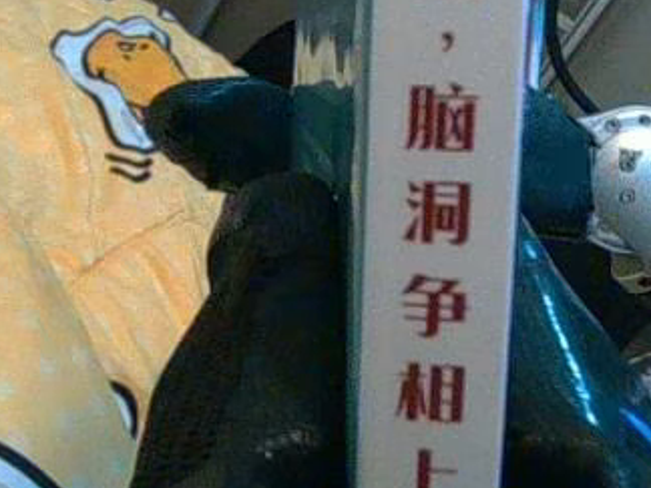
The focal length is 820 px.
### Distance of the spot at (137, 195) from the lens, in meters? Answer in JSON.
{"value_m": 0.606}

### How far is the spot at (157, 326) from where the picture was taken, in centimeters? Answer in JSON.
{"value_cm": 51.2}

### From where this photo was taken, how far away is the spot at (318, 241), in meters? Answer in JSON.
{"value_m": 0.077}

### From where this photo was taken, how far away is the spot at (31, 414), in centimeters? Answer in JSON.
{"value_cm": 34.4}

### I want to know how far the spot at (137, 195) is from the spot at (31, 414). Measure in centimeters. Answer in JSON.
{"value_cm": 28.3}

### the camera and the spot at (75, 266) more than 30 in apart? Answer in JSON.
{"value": false}

